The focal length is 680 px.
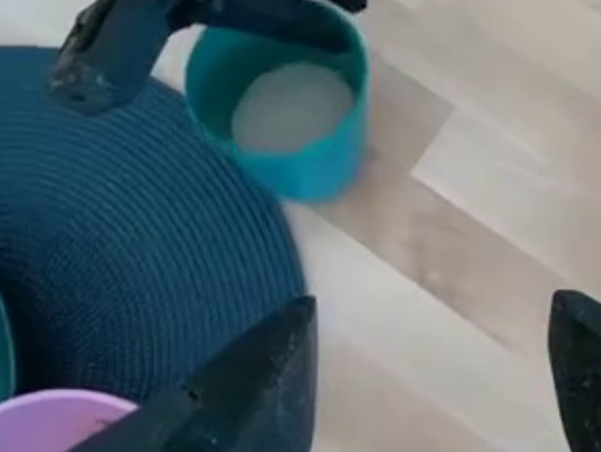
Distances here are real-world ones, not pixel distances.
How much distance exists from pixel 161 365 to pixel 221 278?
5.6 centimetres

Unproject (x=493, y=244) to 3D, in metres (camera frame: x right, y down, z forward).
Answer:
(0.103, 0.010, 0.352)

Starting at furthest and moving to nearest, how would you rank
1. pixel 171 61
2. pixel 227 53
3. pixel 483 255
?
pixel 171 61 → pixel 483 255 → pixel 227 53

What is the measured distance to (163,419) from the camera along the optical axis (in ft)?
0.22

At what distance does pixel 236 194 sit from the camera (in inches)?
14.92

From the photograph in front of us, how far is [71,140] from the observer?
40.6 cm

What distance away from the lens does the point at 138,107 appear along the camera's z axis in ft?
1.31

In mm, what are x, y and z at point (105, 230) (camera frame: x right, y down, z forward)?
(-108, 2, 391)

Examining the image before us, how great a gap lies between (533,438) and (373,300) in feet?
0.35

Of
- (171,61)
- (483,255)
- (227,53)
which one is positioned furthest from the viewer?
(171,61)

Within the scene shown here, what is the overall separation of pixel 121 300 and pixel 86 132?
10.2 cm

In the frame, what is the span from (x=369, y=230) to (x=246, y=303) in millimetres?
77

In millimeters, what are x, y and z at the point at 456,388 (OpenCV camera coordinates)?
(81, 83, 343)

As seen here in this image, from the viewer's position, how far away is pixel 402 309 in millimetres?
356

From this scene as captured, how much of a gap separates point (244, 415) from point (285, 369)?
0.01 meters

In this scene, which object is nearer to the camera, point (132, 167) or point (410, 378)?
point (410, 378)

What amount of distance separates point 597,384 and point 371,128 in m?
0.30

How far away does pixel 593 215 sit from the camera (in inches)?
13.56

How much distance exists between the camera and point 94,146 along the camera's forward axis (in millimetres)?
402

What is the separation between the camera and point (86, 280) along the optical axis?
388 mm

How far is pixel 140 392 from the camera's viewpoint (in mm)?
371
